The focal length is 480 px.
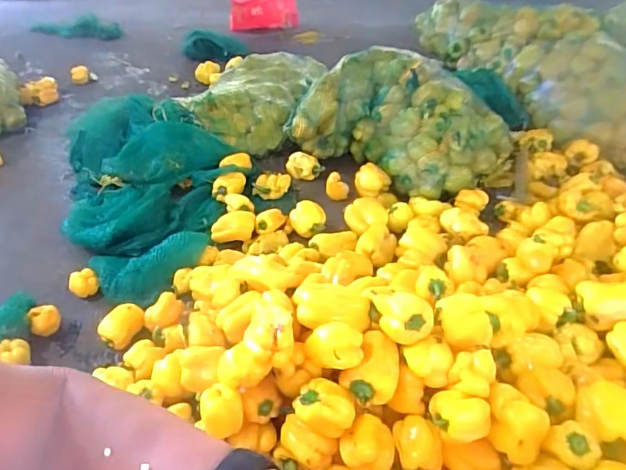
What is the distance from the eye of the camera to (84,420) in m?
0.27

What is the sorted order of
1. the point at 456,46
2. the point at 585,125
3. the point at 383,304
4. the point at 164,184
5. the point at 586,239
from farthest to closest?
the point at 456,46
the point at 585,125
the point at 164,184
the point at 586,239
the point at 383,304

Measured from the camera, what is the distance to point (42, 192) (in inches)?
57.11

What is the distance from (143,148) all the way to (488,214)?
1.01 m

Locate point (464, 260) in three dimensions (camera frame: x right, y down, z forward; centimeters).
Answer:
(31.9, 5.4, 105.5)

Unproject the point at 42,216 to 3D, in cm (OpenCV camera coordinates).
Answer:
(-77.2, -5.3, 133.1)

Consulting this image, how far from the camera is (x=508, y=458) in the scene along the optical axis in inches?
27.73

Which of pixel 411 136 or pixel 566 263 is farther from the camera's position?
pixel 411 136

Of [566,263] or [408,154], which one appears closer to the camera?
[566,263]

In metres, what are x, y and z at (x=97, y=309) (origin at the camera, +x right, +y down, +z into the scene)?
(-0.484, 0.167, 1.056)

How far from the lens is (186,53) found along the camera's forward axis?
249.1 centimetres

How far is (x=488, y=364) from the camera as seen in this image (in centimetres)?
74.3

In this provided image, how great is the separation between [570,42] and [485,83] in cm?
34.2

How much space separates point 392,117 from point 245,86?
610mm

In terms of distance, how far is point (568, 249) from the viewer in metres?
1.15

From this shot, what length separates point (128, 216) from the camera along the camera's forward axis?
1252mm

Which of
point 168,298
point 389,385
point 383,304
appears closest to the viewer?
point 389,385

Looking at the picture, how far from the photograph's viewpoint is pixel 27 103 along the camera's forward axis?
1994mm

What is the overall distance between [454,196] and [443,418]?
31.72 inches

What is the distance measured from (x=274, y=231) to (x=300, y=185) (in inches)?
11.11

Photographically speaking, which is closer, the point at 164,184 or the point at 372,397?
the point at 372,397

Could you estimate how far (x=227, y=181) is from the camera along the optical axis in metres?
1.39

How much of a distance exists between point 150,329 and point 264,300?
28.4 cm
